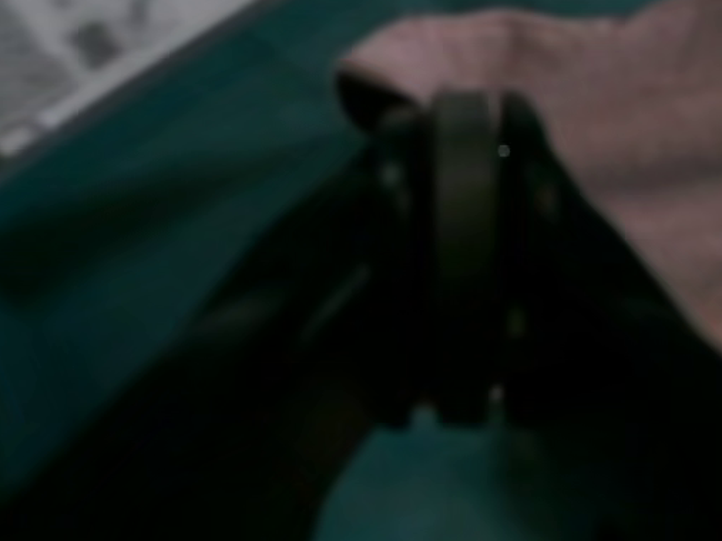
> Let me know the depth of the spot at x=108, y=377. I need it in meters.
0.194
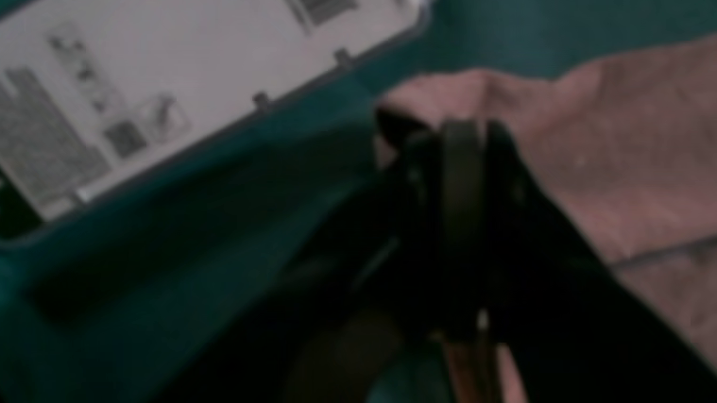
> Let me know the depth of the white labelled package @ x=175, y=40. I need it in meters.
0.124
